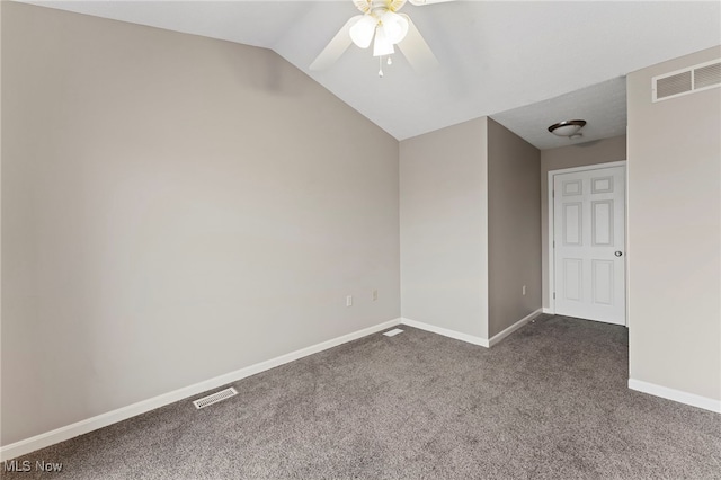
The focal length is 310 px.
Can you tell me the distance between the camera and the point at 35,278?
72.3 inches

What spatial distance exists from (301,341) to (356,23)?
8.70 ft

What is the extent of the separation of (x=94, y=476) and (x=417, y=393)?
1992 mm

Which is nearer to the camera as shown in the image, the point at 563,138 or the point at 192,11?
the point at 192,11

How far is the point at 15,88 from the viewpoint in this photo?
1.77 metres

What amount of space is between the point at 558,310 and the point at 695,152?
2.84m

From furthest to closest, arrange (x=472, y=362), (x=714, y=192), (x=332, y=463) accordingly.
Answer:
(x=472, y=362)
(x=714, y=192)
(x=332, y=463)

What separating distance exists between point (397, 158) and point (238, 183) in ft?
7.12

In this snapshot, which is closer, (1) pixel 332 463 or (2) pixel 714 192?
(1) pixel 332 463

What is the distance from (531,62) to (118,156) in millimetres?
3097

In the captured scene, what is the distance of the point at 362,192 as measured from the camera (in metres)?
3.65

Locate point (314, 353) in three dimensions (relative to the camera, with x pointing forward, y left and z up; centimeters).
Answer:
(316, 46, -115)

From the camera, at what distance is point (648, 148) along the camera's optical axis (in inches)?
90.4

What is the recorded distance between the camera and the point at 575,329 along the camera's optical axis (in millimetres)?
3779

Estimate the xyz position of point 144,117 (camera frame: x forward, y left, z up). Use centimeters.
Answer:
(220, 152, 86)

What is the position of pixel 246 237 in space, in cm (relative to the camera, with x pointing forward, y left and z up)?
(270, 99, 2)

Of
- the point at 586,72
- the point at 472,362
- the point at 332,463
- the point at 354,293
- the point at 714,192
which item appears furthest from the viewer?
the point at 354,293

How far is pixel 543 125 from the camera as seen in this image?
349 cm

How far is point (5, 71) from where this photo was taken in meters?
1.74

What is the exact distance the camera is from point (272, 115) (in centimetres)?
286

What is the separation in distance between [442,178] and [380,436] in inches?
107

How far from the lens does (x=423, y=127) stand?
3.66 metres

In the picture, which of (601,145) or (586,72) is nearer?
(586,72)
